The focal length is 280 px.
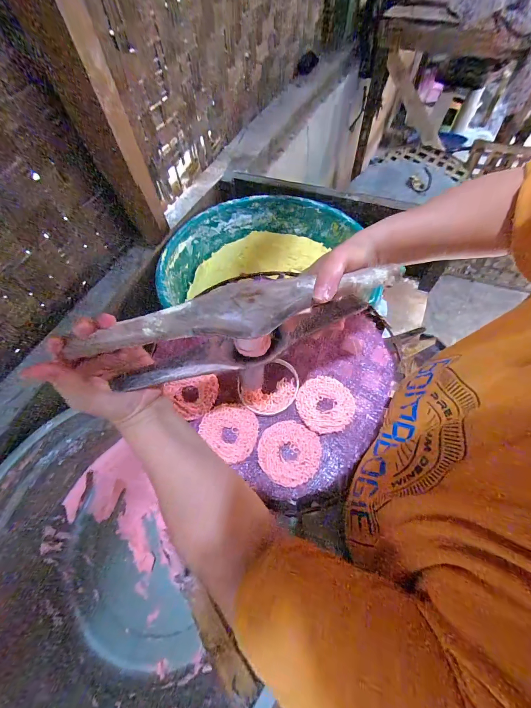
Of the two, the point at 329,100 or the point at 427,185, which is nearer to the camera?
the point at 427,185

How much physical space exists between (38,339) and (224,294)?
502 millimetres

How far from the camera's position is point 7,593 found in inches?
15.30

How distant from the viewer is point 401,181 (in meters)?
1.058

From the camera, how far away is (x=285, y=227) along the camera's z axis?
0.695 meters

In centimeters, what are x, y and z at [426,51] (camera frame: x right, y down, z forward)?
(73.1, -137.9, 129.4)

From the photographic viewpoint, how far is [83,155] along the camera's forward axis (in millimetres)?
478

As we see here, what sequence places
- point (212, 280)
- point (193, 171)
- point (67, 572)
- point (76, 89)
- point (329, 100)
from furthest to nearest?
point (329, 100), point (193, 171), point (212, 280), point (67, 572), point (76, 89)

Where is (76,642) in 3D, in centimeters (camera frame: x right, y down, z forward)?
(-26.7, 40.7, 40.0)

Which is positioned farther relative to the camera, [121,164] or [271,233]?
[271,233]

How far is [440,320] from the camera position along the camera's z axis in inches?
61.19

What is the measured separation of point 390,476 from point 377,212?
1.811 feet

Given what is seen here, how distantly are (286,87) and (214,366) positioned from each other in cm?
124.4

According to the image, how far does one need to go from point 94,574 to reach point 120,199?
0.672m

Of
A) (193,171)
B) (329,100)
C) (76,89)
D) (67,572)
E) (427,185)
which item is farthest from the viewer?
(329,100)

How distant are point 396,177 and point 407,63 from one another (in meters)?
0.763

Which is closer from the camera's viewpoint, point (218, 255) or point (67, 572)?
point (67, 572)

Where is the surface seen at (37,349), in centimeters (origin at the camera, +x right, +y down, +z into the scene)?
(-44.9, -0.9, 56.0)

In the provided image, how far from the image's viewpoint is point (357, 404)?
1.303 feet

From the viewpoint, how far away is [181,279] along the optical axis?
62.9cm

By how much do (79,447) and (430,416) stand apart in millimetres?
503

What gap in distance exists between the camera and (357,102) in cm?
134.2

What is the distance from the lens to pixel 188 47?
2.125 feet
